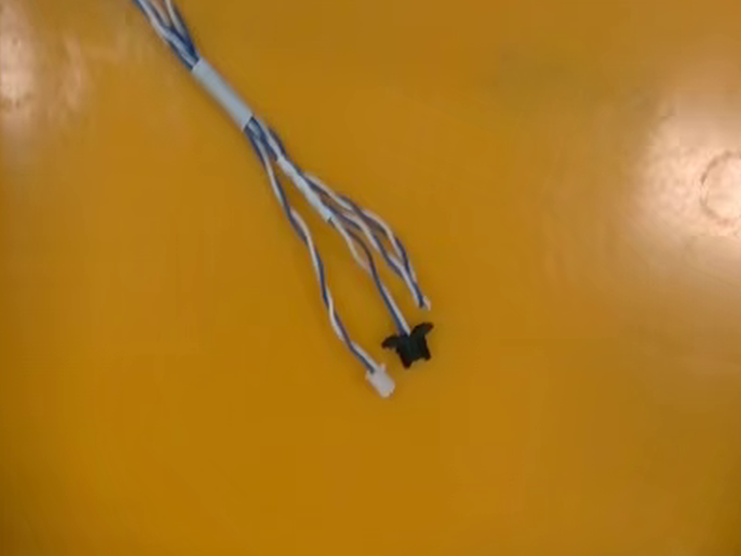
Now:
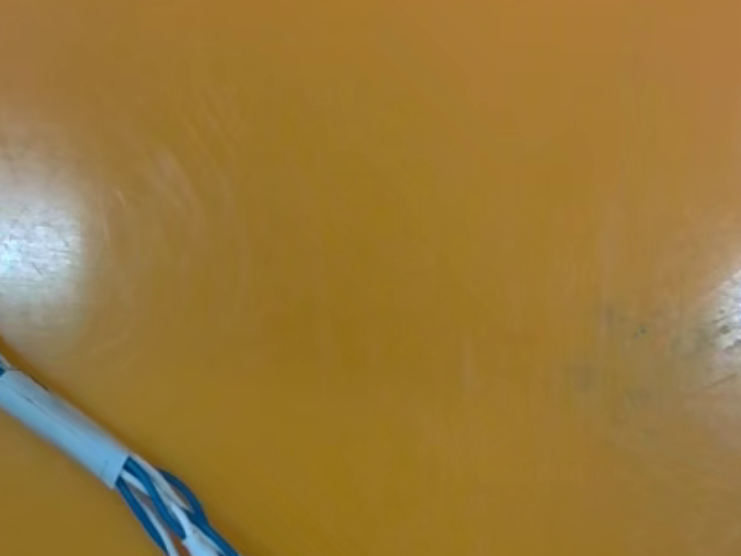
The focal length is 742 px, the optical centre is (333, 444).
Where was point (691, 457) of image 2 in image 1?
[533, 132]
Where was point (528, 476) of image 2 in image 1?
[454, 136]
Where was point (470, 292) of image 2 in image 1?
[433, 36]
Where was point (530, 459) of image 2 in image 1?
[456, 127]
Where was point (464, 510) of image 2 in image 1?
[422, 151]
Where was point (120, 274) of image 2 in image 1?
[260, 11]
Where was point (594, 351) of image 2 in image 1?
[491, 72]
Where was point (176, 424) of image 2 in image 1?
[283, 95]
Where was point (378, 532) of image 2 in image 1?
[380, 160]
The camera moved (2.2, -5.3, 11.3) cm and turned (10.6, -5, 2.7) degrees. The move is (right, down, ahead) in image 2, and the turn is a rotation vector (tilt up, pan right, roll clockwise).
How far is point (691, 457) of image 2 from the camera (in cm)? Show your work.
Same point in image 1: (533, 132)
Lens distortion: small
Without the rotation = (533, 132) rotated by (-10.6, 5, -2.7) degrees = (579, 268)
Shift in y = 268 - 457 = -189 px
Pixels from centre = 268 - 444 = -176 px
Depth = (focal length · move down - pixels from centre · move ahead) / shift = (742 · (-5.3) - (-176) · 11.3) / (-189) = (-3932.6 - (-1988.8)) / (-189) = -1943.8 / (-189) = 10.3 cm
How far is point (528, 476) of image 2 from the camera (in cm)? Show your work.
Same point in image 1: (454, 136)
Lens distortion: small
Without the rotation = (454, 136) rotated by (-10.6, 5, -2.7) degrees = (502, 277)
Shift in y = 277 - 476 = -199 px
Pixels from centre = 277 - 444 = -167 px
Depth = (focal length · move down - pixels from centre · move ahead) / shift = (742 · (-5.3) - (-167) · 11.3) / (-199) = (-3932.6 - (-1887.1)) / (-199) = -2045.5 / (-199) = 10.3 cm
